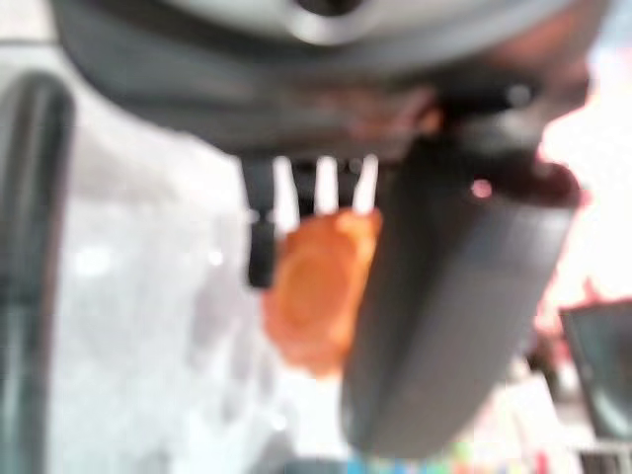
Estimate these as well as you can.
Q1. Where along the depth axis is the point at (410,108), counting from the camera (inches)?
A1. Maybe 2.0 in.

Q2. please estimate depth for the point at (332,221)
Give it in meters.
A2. The depth is 0.155 m.

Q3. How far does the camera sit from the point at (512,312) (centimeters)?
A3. Looks like 5.3 cm.

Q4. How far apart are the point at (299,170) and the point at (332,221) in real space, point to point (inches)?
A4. Roughly 1.2 in.

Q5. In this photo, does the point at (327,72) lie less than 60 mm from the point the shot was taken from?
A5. yes

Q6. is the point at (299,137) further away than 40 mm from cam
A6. yes

